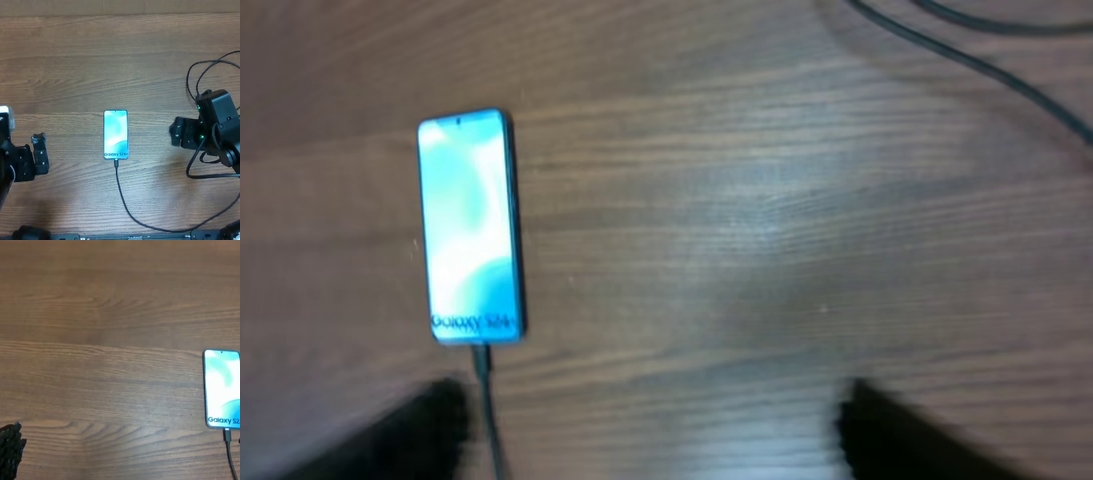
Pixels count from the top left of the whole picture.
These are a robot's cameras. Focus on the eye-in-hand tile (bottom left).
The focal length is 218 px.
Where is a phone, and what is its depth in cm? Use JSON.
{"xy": [223, 388], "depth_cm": 43.1}
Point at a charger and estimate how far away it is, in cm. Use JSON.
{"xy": [227, 435], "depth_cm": 40.2}
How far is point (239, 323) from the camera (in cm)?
48.7
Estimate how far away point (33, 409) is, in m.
0.424
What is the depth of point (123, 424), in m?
0.413
